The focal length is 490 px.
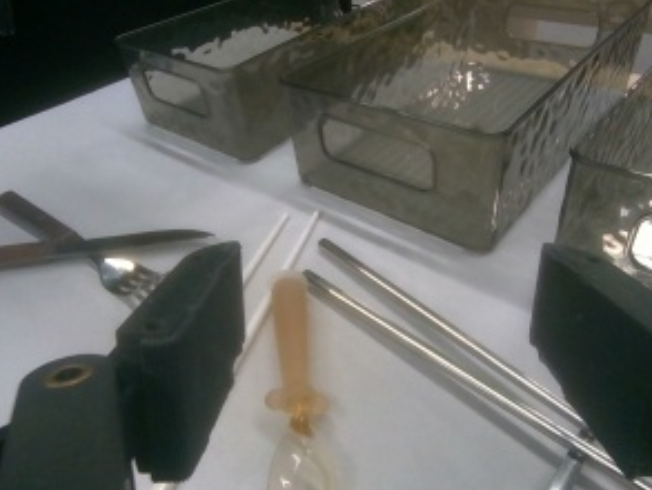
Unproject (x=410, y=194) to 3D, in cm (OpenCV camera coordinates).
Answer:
(5.0, -2.9, 28.2)

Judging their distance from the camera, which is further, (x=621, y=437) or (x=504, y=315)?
(x=504, y=315)

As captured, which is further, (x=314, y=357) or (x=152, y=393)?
(x=314, y=357)

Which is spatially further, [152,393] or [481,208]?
[481,208]

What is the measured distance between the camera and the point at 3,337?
0.269 metres

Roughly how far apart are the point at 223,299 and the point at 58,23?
68.7cm

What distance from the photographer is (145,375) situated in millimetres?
69

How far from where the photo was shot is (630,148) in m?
0.282

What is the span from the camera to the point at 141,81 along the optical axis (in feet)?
1.379

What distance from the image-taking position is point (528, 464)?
0.602 ft

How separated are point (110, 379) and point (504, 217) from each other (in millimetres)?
245

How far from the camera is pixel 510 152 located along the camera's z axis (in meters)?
0.238

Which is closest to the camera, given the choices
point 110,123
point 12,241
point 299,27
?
point 12,241

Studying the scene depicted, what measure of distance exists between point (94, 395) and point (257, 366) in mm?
177

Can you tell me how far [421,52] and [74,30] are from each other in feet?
1.579

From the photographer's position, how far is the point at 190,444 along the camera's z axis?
7.3cm

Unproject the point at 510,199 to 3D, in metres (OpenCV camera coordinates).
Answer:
(0.104, -0.026, 0.268)

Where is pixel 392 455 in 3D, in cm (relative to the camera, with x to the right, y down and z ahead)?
(2.7, 8.4, 19.3)

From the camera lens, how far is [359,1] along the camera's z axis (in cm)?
54.4

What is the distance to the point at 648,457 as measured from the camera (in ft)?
0.211

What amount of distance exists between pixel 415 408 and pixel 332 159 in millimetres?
166

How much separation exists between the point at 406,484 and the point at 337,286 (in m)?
0.113

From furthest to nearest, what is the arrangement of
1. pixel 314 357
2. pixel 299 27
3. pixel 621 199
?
1. pixel 299 27
2. pixel 314 357
3. pixel 621 199
